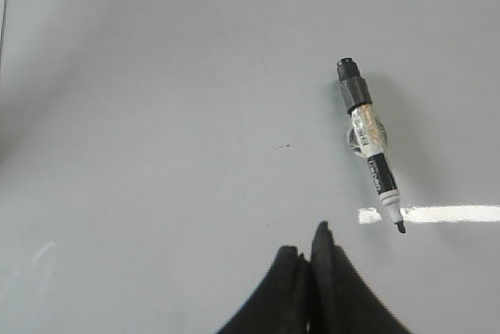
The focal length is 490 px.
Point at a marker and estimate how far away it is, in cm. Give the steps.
Pixel: (366, 124)
Edges: (342, 58), (405, 232)
Size in pixels = sqrt((405 - 342)^2 + (232 - 58)^2) = 185 px
Physical size: about 13.7 cm
Distance = focal length * physical size / size in pixels = 490 * 13.7 / 185 = 36.3 cm
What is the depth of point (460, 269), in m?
0.362
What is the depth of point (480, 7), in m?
0.397
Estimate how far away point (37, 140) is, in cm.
38.4
